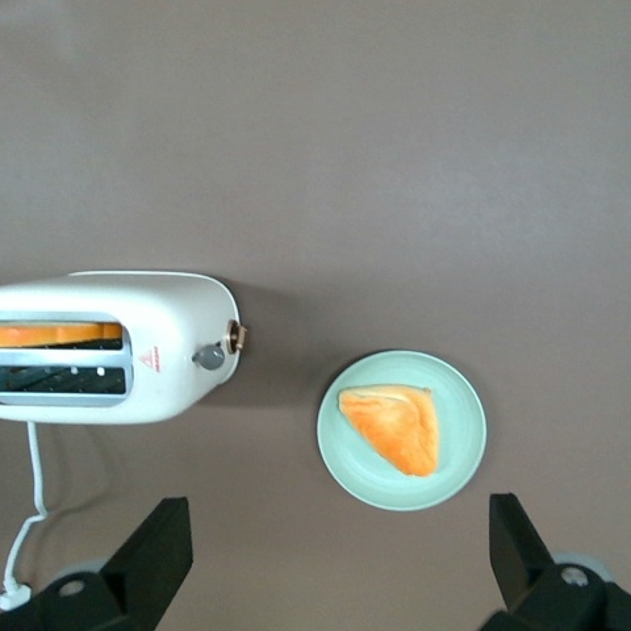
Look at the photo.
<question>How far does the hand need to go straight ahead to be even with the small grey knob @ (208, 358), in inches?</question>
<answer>12.3 inches</answer>
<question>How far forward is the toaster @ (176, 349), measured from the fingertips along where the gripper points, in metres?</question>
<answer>0.300 metres</answer>
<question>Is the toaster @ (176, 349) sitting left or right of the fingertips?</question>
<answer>left</answer>
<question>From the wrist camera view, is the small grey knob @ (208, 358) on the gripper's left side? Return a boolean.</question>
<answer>true</answer>
